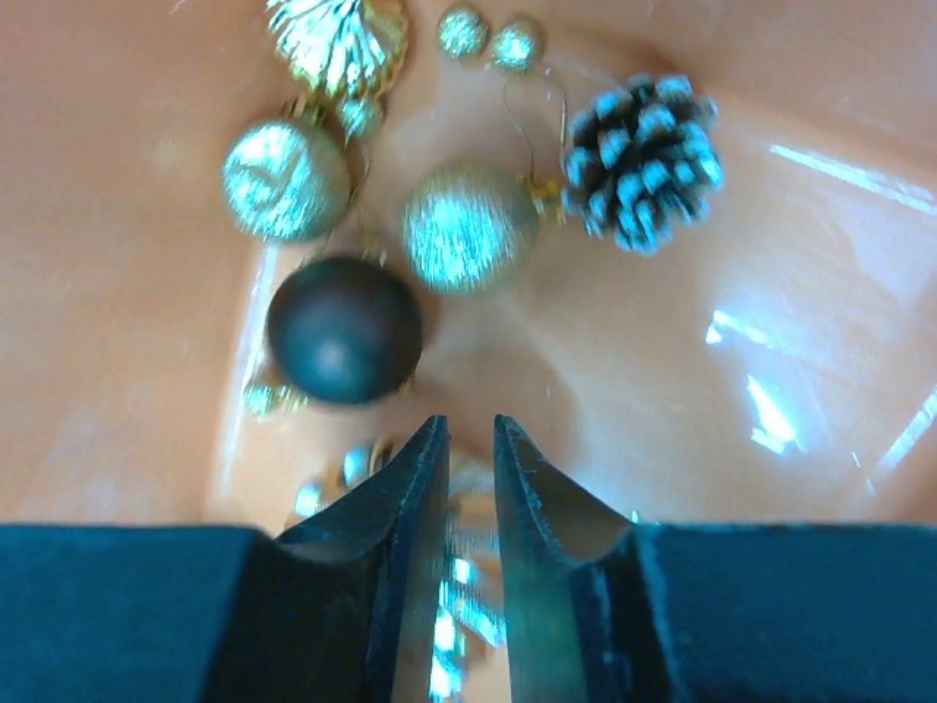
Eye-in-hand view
**Question:** Taking the top-left corner as the origin, which would have the minimum y pixel coordinate, the dark brown ball at column 343, row 318 or the frosted pinecone?
**Answer:** the frosted pinecone

**Question:** Which of the gold glitter ball at column 460, row 30 or the frosted pinecone does not have the other one to its left, from the camera's view?
**Answer:** the gold glitter ball

**Question:** To push the gold ribbed ball at column 470, row 223 toward the frosted pinecone, should I put my hand on the left or right side of the gold ribbed ball at column 470, row 223, as seen from the camera?
**Answer:** left

**Question:** Which of the frosted pinecone or the gold glitter ball at column 460, row 30 sits with a smaller gap to the image's upper border?
**Answer:** the gold glitter ball

**Question:** Rotate this image 180 degrees: would the gold glitter ball at column 460, row 30 then appear lower than the gold ribbed ball at column 470, row 223?
**Answer:** yes

